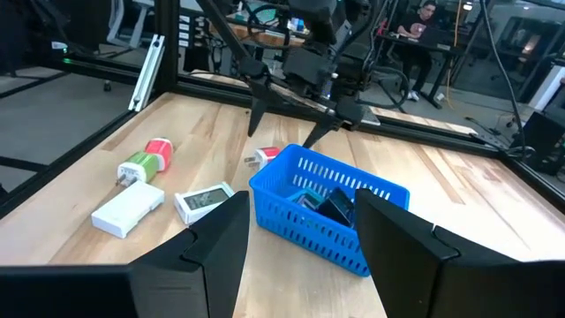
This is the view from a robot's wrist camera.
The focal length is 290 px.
Operator: Tell me how far into the scene the spot at <296, 70> sits, measured from the camera. Give it in centimetres. A rough figure will do. Don't use digits.
Robot: thirty-four centimetres
Operator: Depth reading at the spot at <302, 230> (centimetres)? A rough figure will do. Don't use digits.
Robot: twenty-eight centimetres
Operator: Quick one: how much further out is the spot at <546, 100> than the spot at <286, 113> (centimetres)? A rough figure will do. Don't use digits.
Robot: two hundred ninety-six centimetres
Operator: I want to know how far the spot at <401, 35> is from the camera. Give it in centimetres. A rough figure will do. Don't use digits.
Robot: three hundred seventy centimetres
Operator: Estimate the camera's range to the spot at <307, 299>. Give it in centimetres. A rough figure will do. Don't use digits.
Robot: twenty-five centimetres
Operator: What's the straight distance from the spot at <546, 100> over to the spot at <307, 299> (centimetres)? A rough figure will do. Don't use digits.
Robot: four hundred seventy-three centimetres
Operator: how far away is the spot at <249, 267> from the camera in this shot
Give it in centimetres. A rough figure will do. Don't use digits.
Robot: twenty-seven centimetres
